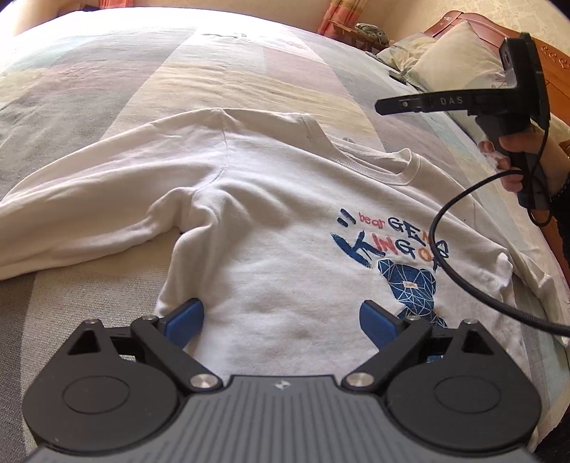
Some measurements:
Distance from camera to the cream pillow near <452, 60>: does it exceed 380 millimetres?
Yes
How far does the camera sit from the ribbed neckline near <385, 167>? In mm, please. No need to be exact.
317 millimetres
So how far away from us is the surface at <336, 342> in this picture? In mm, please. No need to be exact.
159 millimetres
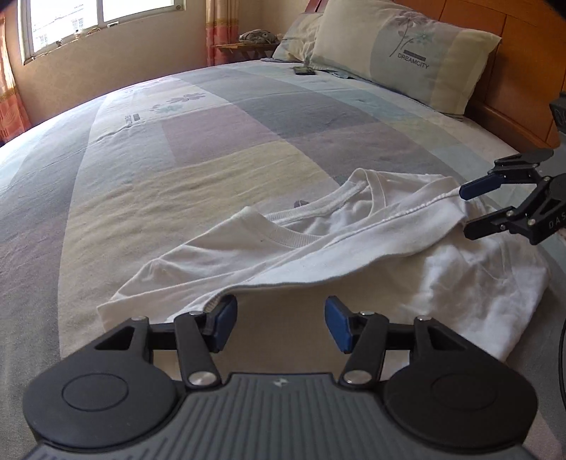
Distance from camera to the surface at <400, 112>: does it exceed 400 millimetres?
Yes
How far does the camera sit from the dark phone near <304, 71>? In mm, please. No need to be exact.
876 millimetres
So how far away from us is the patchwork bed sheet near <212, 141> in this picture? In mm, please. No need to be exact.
393 millimetres
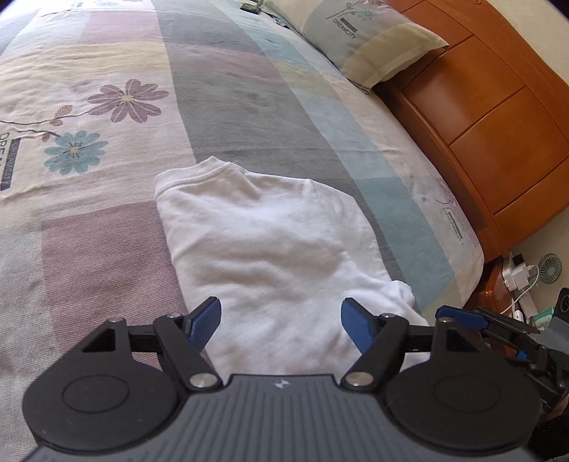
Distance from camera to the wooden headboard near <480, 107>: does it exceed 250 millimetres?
Yes
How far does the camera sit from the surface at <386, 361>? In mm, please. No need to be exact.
67 millimetres
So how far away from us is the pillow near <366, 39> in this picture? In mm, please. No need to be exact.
590 millimetres
